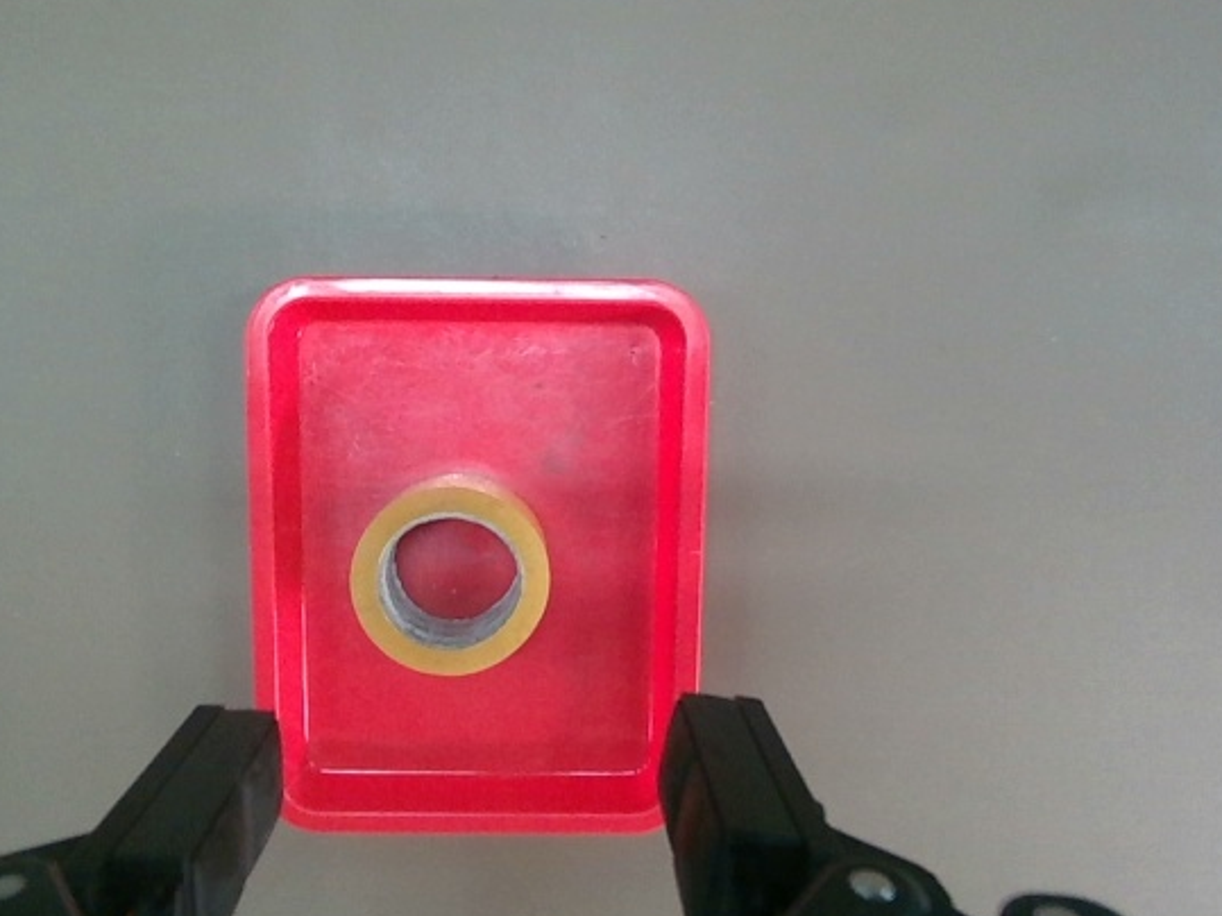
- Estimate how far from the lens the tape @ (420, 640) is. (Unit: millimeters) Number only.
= 498
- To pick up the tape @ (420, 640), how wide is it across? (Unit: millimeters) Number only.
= 115
